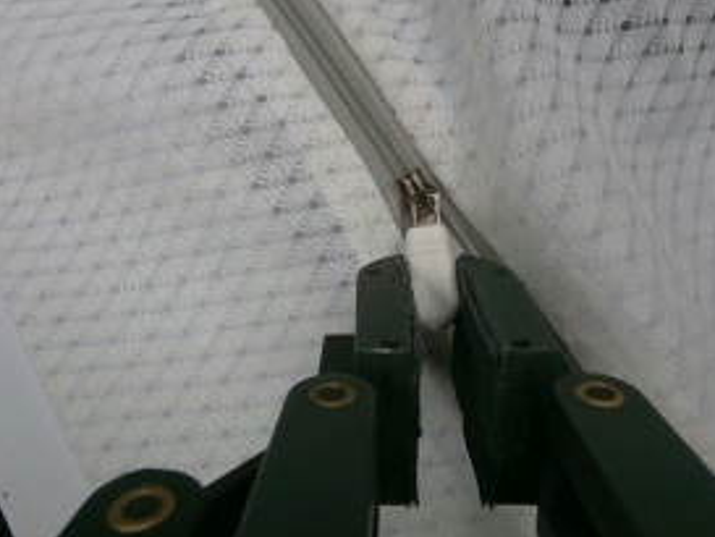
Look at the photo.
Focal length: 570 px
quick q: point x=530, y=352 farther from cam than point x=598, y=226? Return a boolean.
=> false
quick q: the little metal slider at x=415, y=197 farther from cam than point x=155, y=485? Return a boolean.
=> true
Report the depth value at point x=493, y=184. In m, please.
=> Along the camera's viewing axis, point x=493, y=184 is 0.134 metres out.
